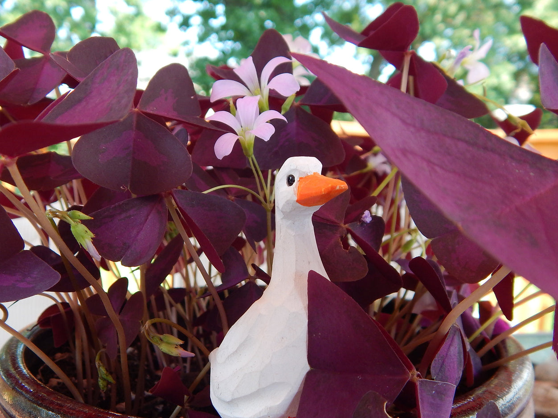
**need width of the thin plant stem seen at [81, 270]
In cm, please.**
0.2 cm

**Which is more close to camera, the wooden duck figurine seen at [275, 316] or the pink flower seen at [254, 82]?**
the wooden duck figurine

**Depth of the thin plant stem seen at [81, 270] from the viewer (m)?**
0.174 m

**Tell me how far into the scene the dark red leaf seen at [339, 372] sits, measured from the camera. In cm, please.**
15.8 cm

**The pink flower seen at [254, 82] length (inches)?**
1.1 in

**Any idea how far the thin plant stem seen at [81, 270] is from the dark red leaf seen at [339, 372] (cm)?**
7.6 cm

